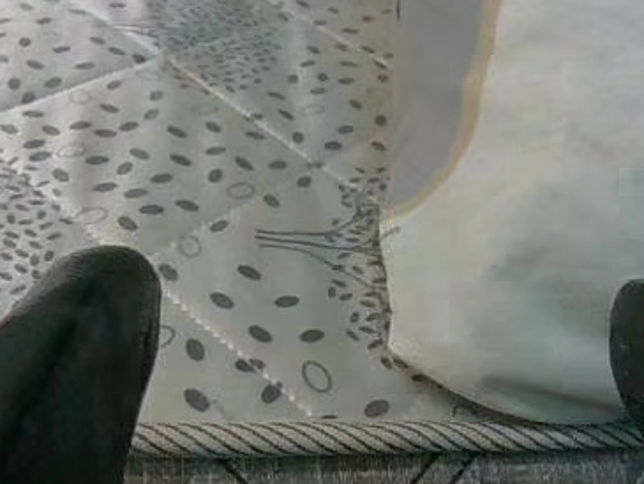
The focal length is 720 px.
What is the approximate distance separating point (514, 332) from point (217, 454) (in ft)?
0.288

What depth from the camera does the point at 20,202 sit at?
259mm

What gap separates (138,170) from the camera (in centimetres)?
28.1

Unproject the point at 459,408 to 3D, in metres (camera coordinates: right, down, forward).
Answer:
(0.042, 0.050, 0.216)

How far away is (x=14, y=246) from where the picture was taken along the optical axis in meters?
0.243

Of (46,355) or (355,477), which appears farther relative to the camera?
(355,477)

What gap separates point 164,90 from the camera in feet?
1.062

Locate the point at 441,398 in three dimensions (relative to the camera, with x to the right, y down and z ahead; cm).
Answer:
(3.7, 4.8, 22.0)

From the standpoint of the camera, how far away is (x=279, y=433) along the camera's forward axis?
7.83 inches

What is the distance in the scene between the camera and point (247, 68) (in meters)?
0.353

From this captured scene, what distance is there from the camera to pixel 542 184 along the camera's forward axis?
7.05 inches

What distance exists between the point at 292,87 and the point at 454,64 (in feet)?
0.434

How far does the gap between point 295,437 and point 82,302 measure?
0.129 m

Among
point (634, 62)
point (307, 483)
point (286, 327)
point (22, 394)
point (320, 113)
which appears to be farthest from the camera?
point (320, 113)

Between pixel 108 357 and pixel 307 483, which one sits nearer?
pixel 108 357

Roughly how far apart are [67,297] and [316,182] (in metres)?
0.218

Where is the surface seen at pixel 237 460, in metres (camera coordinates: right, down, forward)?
(-0.024, 0.062, 0.204)

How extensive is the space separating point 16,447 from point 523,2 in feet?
0.610

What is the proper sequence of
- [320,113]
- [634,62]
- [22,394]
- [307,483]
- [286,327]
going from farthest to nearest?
[320,113]
[286,327]
[307,483]
[634,62]
[22,394]

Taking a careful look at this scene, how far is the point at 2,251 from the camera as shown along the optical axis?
0.789ft

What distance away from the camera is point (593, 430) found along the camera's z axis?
0.688 feet

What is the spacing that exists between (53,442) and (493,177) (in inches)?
5.77

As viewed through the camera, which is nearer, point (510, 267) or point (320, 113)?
point (510, 267)
